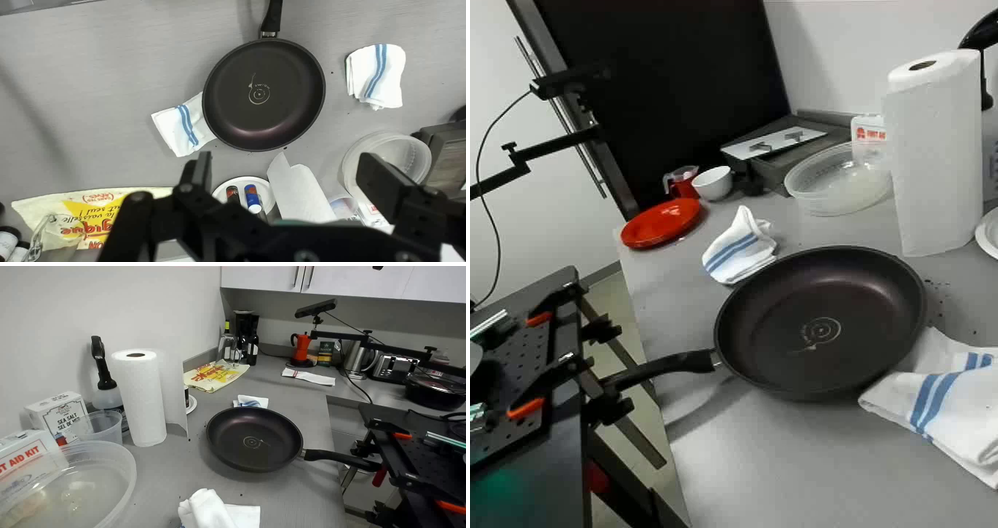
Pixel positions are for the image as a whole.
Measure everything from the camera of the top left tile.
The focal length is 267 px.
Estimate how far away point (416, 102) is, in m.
0.780
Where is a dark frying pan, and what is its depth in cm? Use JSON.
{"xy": [264, 109], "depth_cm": 73.9}
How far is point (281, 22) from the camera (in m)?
0.636
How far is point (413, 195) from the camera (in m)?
0.115
